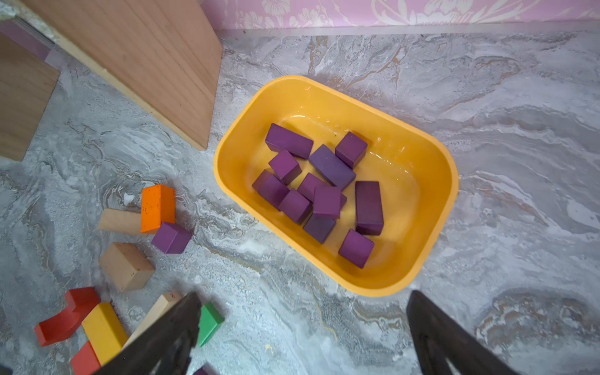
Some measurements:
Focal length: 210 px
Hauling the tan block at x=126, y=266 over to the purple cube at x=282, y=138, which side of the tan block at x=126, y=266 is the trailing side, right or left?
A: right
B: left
B: left
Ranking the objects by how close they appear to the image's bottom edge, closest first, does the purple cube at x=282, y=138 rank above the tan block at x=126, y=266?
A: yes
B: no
B: no
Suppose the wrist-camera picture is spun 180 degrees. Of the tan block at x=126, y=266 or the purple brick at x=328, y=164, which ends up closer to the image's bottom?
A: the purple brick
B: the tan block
A: the purple brick
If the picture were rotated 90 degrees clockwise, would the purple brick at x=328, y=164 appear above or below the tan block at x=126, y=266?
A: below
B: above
A: below
